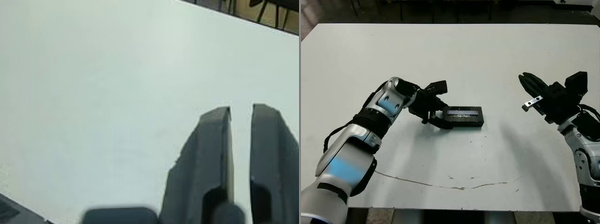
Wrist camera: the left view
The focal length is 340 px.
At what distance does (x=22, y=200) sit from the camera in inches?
10.41

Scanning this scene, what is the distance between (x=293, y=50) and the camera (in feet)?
1.750

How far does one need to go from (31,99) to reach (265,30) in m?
0.429

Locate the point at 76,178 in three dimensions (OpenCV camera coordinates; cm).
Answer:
(-5.4, 5.1, 28.3)

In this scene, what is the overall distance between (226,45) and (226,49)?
0.69 inches

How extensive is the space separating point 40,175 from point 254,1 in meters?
2.502

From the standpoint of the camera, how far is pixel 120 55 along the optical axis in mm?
488

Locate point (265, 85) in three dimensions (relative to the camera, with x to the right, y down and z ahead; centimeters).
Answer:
(15.0, -3.6, 42.6)

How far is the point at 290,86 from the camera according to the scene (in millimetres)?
424

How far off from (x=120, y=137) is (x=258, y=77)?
0.725 feet

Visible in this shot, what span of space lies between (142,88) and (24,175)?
168 millimetres

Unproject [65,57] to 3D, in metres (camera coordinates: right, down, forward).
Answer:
(-0.102, -0.069, 0.475)

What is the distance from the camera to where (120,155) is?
1.003 feet

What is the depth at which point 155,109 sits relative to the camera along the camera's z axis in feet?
1.219

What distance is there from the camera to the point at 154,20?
0.623 m

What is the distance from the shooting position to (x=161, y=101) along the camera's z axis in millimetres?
387

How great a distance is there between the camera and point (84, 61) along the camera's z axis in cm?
46.4

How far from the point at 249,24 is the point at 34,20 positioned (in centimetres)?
36.2
